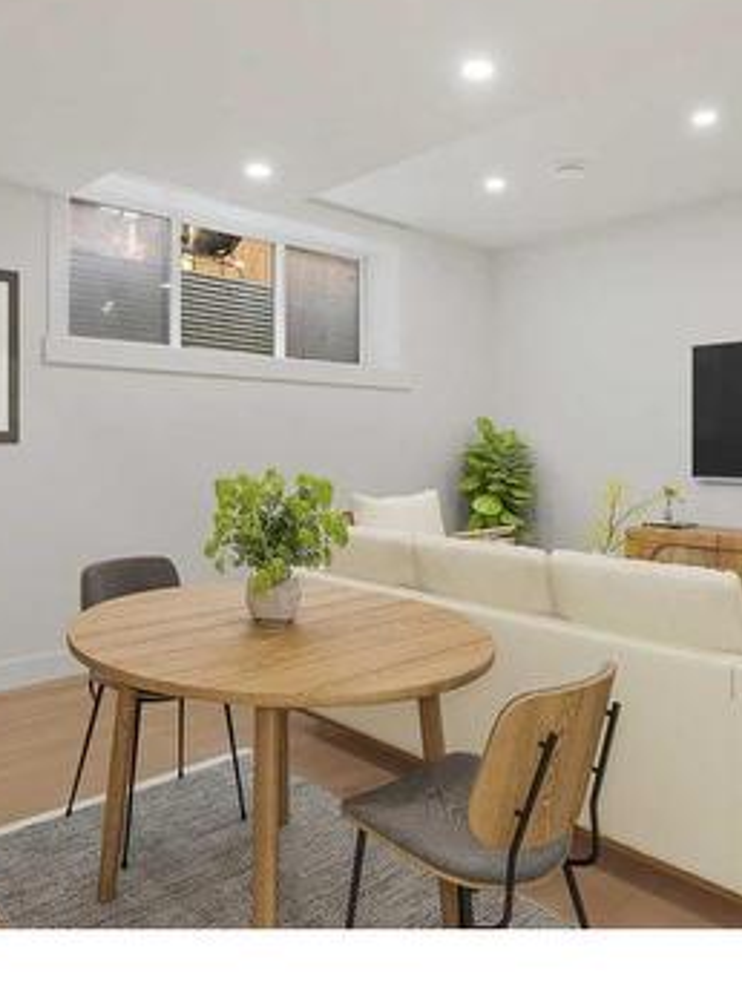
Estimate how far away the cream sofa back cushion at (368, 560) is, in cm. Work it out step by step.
Endpoints: (329, 565), (416, 578)
Real span ~ 34.6 cm
Span in the image = sqrt((416 - 329)**2 + (578 - 565)**2) = 88 px
Focal length ~ 780 px
Distance from the camera = focal length * real span / span in the image = 780 * 34.6 / 88 = 306.7 cm
